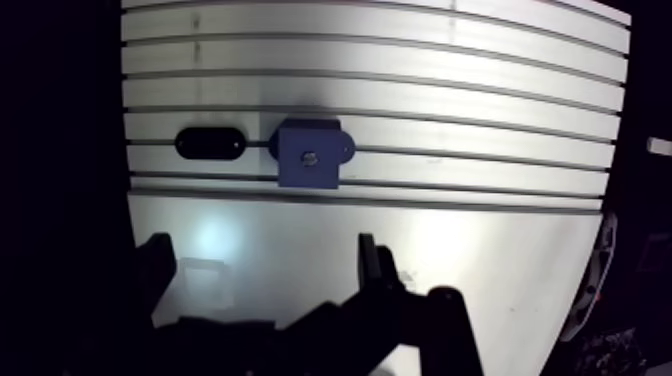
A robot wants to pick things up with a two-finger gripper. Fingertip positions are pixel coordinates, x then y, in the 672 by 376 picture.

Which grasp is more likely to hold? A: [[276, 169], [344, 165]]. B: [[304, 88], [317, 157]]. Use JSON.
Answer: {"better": "A", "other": "finger_hits_object"}

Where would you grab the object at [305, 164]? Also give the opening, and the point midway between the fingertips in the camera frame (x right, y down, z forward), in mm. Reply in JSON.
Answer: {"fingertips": [[276, 151], [346, 153]], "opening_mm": 90, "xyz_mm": [-26, -58, 487]}

